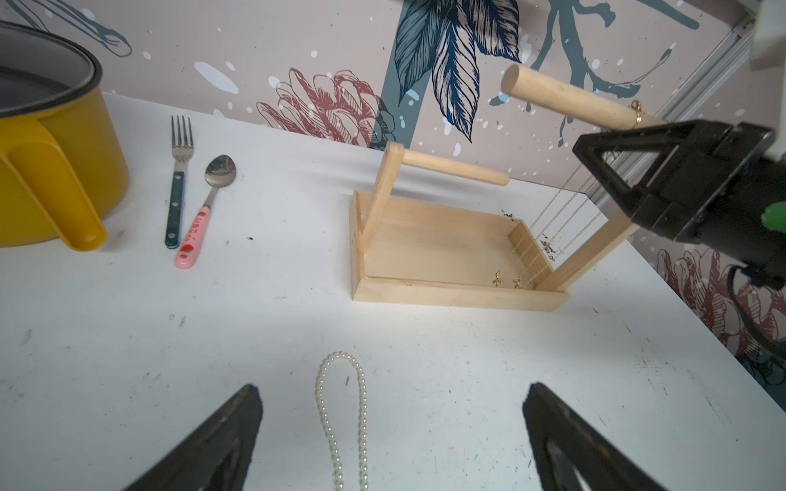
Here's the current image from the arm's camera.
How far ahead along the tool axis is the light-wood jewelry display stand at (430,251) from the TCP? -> Roughly 29.8 centimeters ahead of the tips.
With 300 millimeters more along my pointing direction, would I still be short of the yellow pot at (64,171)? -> No.
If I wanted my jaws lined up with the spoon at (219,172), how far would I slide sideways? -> That's 22.8 centimeters left.
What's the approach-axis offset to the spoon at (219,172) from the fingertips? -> Something like 30.3 centimeters.
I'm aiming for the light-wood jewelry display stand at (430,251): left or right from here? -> Pretty sure it's right.
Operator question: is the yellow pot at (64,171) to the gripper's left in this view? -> Yes.
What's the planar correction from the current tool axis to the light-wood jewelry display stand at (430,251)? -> Move 5.8 centimeters right and 11.2 centimeters down.
